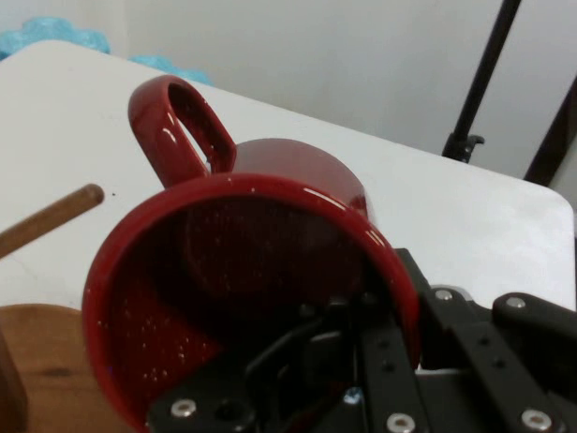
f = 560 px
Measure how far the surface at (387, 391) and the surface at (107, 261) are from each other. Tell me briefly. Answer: Taking depth into account, the surface at (387, 391) and the surface at (107, 261) are 8.2 cm apart.
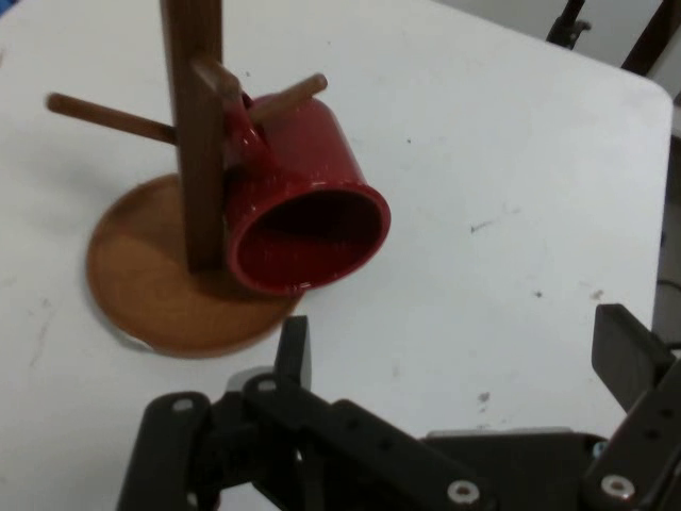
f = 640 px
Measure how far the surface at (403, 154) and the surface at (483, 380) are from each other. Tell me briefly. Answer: Taking depth into account, the surface at (403, 154) and the surface at (483, 380) are 20.7 cm apart.
